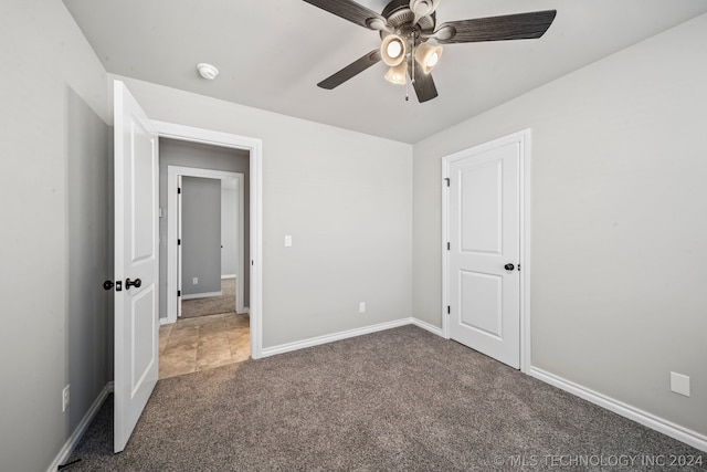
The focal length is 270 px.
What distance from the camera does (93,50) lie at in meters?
1.82

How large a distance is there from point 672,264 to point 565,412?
1154 millimetres

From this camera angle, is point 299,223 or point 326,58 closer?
point 326,58

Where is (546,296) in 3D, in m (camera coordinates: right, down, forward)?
(1.60, 0.50, 2.24)

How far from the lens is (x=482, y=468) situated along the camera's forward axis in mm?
1403

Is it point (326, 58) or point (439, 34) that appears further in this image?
point (326, 58)

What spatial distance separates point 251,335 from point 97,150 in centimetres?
189

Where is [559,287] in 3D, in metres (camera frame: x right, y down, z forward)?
(1.64, 0.41, 2.15)

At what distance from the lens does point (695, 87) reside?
61.1 inches

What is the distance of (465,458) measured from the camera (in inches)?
57.8

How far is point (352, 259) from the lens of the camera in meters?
3.24

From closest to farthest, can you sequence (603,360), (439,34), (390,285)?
(439,34) < (603,360) < (390,285)

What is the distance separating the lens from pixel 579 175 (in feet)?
6.68

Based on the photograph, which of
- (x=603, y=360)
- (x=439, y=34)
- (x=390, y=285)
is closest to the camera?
(x=439, y=34)

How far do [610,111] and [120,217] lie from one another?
319 cm

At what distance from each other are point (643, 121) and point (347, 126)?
7.92 feet

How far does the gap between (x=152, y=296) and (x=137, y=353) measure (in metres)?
0.48

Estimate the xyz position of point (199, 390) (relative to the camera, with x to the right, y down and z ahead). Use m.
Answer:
(-1.20, 1.20, 2.10)

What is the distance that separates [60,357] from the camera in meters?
1.40

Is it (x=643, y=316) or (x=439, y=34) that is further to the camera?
(x=643, y=316)

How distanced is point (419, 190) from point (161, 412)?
3.30 metres

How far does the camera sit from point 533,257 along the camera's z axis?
7.62 feet

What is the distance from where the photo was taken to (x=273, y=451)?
151cm
